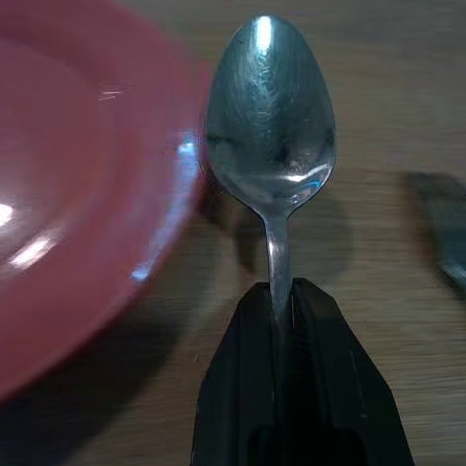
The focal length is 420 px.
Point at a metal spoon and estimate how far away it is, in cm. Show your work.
Position in the image: (270, 121)
Opposite edges: (216, 178), (327, 178)
Size in pixels = 327 − 216 = 111 px
Real size ≈ 3.2 cm
Depth = focal length × real size ÷ size in pixels = 420 × 3.2 ÷ 111 = 12.1 cm
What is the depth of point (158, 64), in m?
0.15
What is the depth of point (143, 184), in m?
0.12
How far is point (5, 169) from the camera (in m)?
0.13
